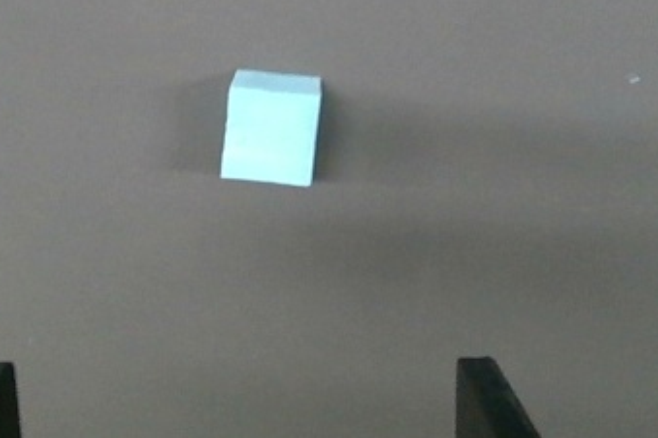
Give your best guess for how wide the blue block at x=274, y=107 is.
[A] 4.2 inches [B] 2.2 inches
B
